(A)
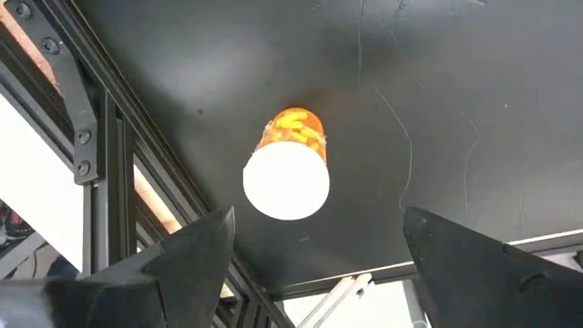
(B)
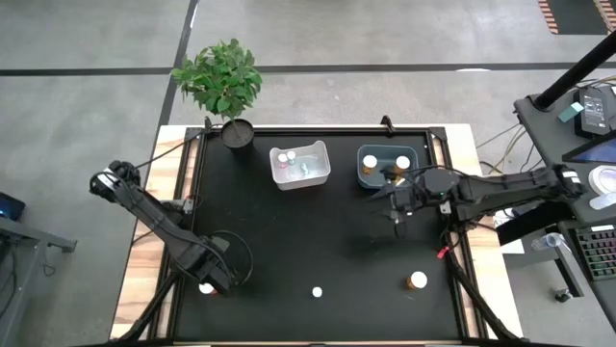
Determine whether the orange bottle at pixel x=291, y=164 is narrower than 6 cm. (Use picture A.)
Yes.
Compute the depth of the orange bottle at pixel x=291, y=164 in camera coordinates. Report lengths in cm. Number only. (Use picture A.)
14.4
